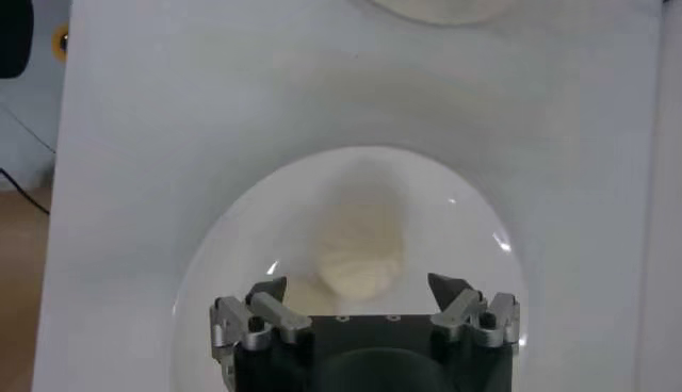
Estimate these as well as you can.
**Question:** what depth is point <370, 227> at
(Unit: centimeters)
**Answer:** Point <370, 227> sits 27.9 centimeters from the camera.

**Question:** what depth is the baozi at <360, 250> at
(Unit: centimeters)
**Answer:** The baozi at <360, 250> sits 27.1 centimeters from the camera.

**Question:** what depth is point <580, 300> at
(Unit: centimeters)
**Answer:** Point <580, 300> sits 37.8 centimeters from the camera.

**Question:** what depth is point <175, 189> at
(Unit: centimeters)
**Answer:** Point <175, 189> sits 27.0 centimeters from the camera.

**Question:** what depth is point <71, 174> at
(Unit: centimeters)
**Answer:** Point <71, 174> sits 25.2 centimeters from the camera.

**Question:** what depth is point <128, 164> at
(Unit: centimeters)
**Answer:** Point <128, 164> sits 26.2 centimeters from the camera.

